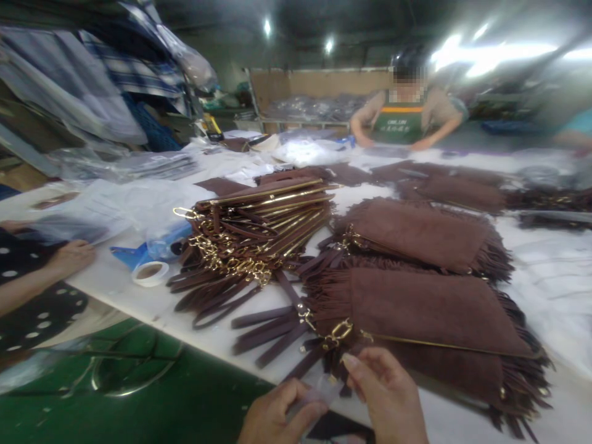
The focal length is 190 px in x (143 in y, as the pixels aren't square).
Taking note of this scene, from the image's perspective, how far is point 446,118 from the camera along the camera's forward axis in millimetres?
1178

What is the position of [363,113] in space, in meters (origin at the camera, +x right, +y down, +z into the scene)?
(0.491, -1.034, 1.352)

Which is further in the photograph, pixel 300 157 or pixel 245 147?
pixel 245 147

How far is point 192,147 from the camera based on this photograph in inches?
63.66

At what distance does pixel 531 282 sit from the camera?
13.94 inches

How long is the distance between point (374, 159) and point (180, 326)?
1.263 metres

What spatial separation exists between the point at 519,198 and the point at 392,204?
2.044ft

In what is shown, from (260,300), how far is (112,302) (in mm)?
379

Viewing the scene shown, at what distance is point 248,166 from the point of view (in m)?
1.212

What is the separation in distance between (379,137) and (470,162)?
64.1 centimetres

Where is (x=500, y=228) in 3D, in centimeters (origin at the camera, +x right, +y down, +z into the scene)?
(71.4, 2.9, 58.9)

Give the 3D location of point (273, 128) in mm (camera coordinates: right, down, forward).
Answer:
(-233, -1392, 2236)

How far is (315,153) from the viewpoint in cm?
103.5

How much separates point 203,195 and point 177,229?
0.548ft

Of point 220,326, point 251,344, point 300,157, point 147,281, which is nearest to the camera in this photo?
point 251,344

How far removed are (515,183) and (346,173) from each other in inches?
30.09

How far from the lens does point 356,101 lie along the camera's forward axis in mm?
1970

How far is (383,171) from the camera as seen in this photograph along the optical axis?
3.189ft

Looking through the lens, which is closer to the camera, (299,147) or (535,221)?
(535,221)

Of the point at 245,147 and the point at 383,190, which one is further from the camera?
the point at 245,147

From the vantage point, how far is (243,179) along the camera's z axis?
3.464 feet

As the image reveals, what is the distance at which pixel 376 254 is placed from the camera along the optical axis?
490 mm

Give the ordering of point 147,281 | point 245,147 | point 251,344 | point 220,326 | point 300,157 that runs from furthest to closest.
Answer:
point 245,147 → point 300,157 → point 147,281 → point 220,326 → point 251,344
